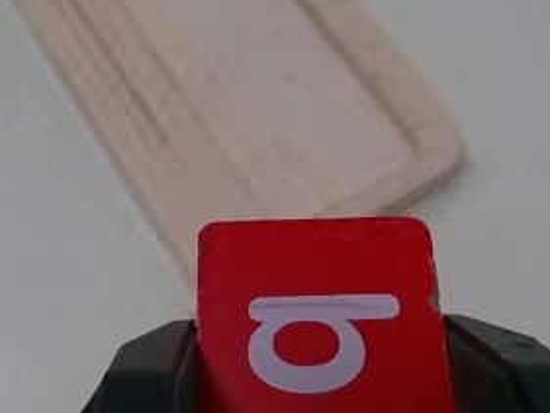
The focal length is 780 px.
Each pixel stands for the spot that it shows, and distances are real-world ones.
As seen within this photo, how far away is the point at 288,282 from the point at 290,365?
1.1 centimetres

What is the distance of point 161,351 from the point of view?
0.285 feet

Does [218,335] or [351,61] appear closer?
[218,335]

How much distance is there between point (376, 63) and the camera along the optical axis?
164mm

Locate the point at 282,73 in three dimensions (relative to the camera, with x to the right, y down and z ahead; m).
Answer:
(0.001, -0.027, 0.161)

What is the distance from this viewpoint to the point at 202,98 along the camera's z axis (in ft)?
0.51

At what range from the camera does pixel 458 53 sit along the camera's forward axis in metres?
0.17

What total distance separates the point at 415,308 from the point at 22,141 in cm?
9.1

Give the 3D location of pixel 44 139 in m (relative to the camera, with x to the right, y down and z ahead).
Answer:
(-0.046, -0.013, 0.153)

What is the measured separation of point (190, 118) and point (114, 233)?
28mm

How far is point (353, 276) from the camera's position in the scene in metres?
0.10

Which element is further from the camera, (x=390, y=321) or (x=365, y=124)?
(x=365, y=124)

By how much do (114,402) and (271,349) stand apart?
0.083 ft

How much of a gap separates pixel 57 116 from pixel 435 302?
0.300ft

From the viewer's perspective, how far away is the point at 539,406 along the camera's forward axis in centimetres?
7.1

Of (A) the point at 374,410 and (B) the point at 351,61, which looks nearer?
(A) the point at 374,410

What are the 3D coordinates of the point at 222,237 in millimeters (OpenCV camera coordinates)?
(-7, 4, 102)

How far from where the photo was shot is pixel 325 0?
6.70 inches

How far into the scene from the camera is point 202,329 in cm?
9.5

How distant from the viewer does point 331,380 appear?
0.299ft

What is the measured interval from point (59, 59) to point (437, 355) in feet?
0.34
